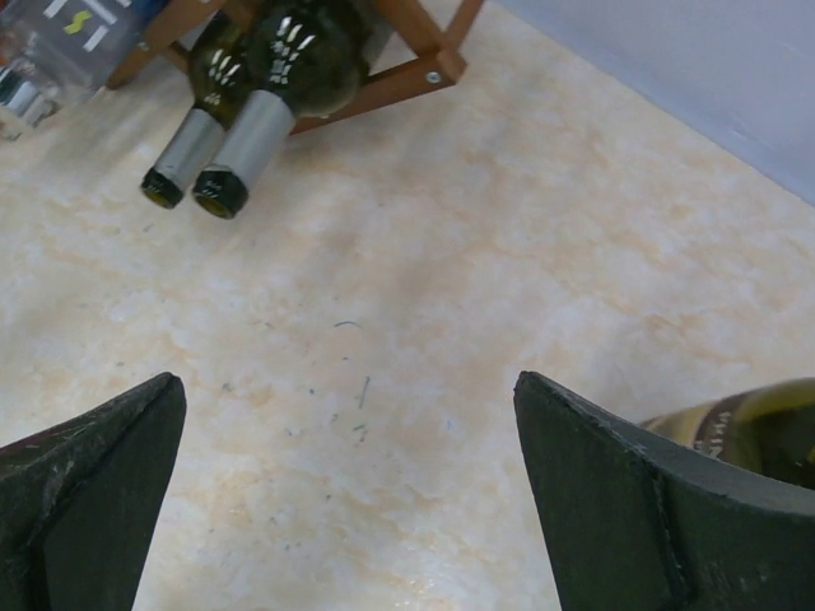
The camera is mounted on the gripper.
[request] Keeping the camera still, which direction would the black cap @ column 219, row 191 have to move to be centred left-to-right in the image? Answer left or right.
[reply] right
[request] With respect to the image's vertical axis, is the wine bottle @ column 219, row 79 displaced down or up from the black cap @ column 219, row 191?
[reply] up
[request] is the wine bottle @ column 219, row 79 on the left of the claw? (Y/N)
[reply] Y
